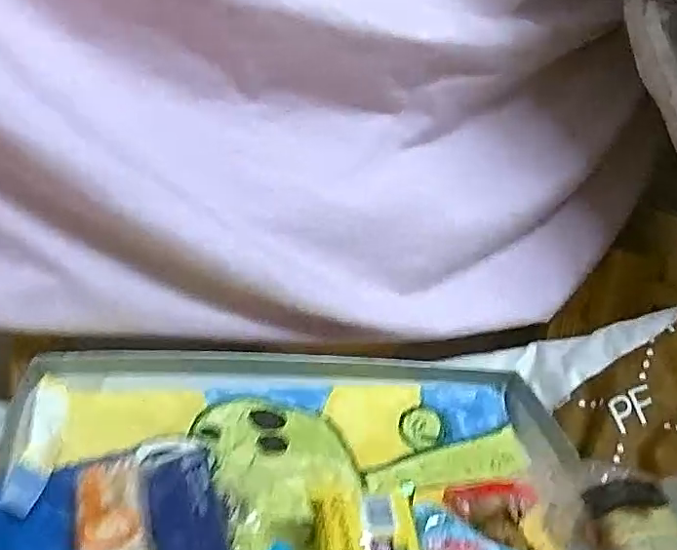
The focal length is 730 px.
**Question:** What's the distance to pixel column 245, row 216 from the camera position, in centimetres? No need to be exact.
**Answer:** 50 cm.

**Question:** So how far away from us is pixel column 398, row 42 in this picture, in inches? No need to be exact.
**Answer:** 21 in.

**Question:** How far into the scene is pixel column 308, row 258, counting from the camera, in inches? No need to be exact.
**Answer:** 21 in.

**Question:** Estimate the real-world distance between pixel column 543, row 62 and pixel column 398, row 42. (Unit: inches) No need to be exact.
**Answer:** 6 in.

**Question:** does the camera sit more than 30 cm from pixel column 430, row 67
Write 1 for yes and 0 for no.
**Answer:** 1

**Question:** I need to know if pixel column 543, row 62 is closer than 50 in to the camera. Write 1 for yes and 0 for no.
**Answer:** 1

